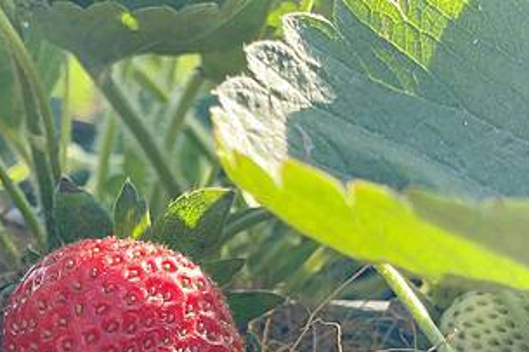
Q1. What depth does the camera see the green plant stem seen at x=40, y=167 at?
a) 41.0 cm
b) 139.3 cm
c) 256.5 cm
d) 75.6 cm
A1. a

Q2. What does the green plant stem seen at x=40, y=167 measure across?
A2. 0.4 cm

